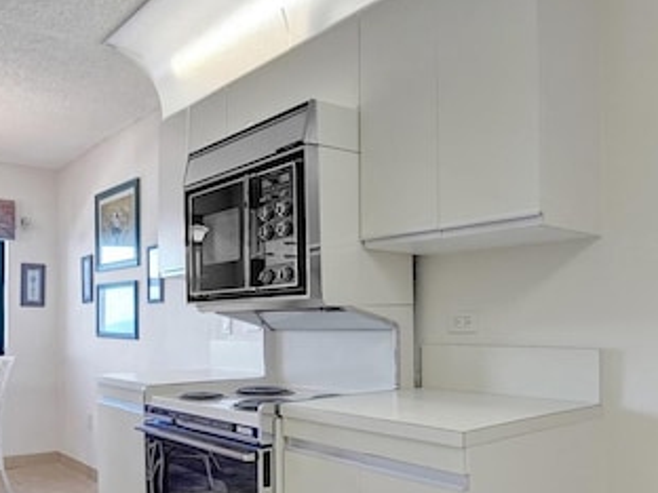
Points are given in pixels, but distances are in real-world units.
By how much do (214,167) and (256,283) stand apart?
0.54 m

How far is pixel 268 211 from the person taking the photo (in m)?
2.30

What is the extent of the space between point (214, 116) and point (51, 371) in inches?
141

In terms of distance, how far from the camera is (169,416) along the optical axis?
2381 millimetres

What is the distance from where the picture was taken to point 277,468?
6.38 ft

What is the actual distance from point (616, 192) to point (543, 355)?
1.69 ft

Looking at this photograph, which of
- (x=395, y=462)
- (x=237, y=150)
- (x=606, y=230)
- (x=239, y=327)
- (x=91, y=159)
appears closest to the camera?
(x=395, y=462)

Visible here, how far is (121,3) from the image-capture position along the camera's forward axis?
292 centimetres

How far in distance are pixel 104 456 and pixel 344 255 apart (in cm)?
161

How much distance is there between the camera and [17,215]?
211 inches

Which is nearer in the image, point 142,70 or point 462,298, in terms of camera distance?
point 462,298

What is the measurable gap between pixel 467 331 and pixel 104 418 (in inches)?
67.1

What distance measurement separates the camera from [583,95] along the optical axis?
6.42 ft

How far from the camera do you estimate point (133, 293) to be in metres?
4.39

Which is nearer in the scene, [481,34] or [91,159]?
[481,34]

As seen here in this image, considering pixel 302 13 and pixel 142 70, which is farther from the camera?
pixel 142 70

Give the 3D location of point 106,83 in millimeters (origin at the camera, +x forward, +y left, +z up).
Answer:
(3783, 1270, 912)

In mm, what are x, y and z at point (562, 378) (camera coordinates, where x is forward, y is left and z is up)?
(1986, -697, -403)

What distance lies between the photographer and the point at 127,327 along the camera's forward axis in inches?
176

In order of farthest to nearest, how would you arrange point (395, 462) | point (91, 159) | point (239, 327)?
point (91, 159), point (239, 327), point (395, 462)

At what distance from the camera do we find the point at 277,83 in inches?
99.0

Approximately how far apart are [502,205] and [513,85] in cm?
31

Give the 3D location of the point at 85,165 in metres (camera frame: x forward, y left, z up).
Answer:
(5.16, 1.93, 0.62)
